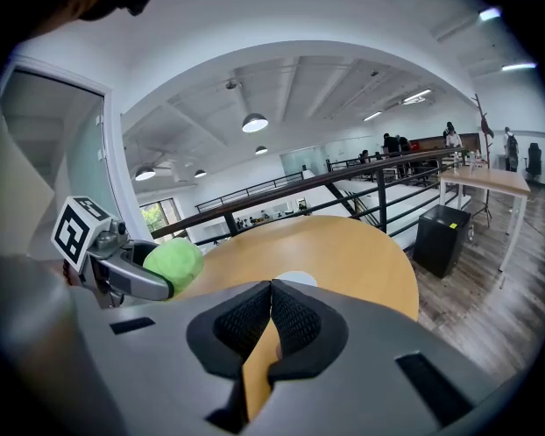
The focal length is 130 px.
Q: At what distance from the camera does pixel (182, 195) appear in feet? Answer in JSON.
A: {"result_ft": 20}
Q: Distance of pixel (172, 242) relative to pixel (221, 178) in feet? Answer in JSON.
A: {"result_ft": 23}
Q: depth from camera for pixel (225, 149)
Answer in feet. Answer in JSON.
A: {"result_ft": 19}
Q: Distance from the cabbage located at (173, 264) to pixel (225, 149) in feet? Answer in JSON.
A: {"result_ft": 23}
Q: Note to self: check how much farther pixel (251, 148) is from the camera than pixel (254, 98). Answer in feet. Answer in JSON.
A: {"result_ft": 9}
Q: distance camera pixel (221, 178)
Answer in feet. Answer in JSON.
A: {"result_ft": 21}
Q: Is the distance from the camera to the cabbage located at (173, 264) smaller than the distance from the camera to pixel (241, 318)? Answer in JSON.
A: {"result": false}
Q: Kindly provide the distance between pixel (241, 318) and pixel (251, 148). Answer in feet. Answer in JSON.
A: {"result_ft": 23}
